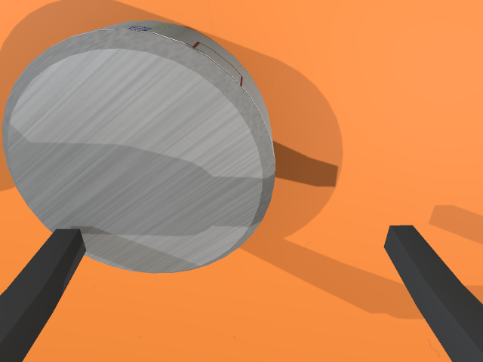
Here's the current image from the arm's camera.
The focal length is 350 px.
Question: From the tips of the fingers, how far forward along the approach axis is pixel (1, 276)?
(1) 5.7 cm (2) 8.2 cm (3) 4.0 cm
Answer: 3

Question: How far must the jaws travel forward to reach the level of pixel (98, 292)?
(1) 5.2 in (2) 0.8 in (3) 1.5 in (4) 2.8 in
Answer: 3

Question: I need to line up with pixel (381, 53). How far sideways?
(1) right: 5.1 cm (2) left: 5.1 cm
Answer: 1

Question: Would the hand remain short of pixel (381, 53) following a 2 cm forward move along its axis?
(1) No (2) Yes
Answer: 2

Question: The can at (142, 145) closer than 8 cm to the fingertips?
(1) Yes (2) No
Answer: 1

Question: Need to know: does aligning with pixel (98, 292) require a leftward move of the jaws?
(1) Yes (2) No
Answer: 1

